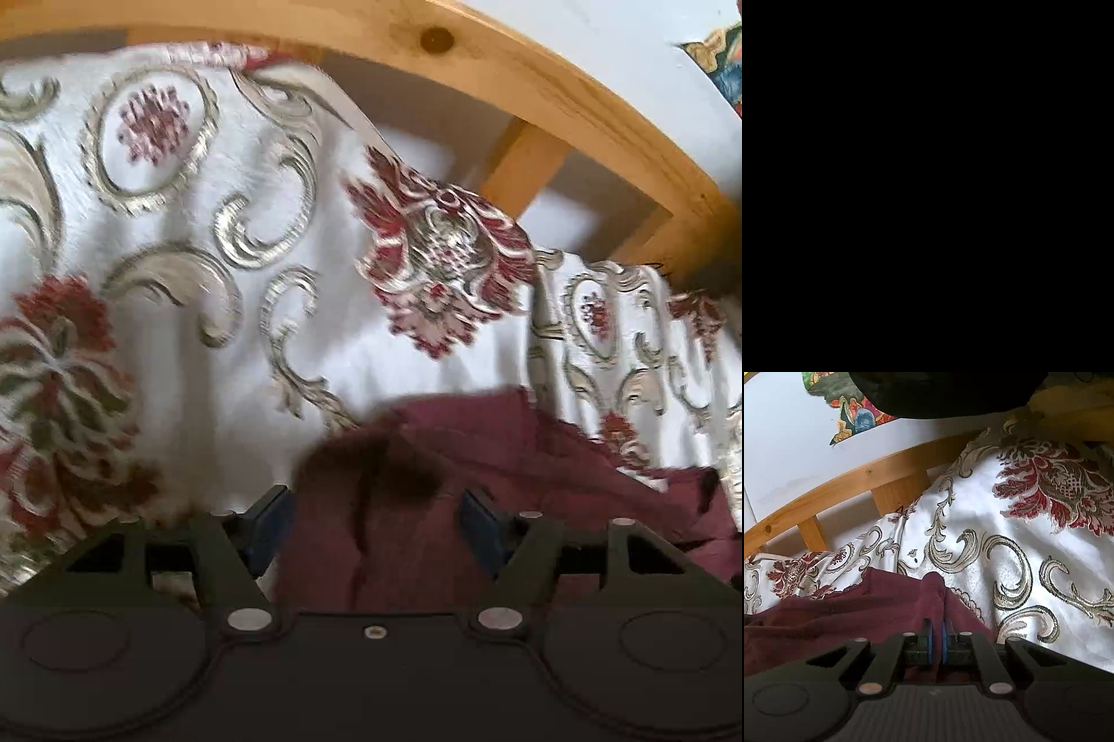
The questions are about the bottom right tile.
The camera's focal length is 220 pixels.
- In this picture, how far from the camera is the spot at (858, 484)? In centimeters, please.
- ~42.3cm
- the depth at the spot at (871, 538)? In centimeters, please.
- ~38.2cm
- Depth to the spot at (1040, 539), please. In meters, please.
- ~0.177m
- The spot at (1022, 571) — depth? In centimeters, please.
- ~16.7cm
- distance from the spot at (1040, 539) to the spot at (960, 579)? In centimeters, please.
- ~8.5cm
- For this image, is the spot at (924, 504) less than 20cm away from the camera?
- no
